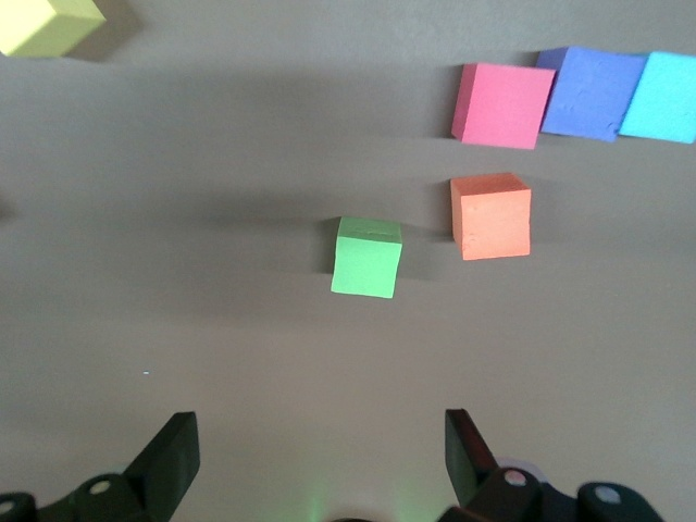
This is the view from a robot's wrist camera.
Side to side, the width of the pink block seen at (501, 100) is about 7 cm.
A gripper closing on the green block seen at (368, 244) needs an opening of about 6 cm.
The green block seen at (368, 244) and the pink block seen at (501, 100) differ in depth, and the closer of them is the pink block.
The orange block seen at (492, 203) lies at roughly 36 cm from the camera.
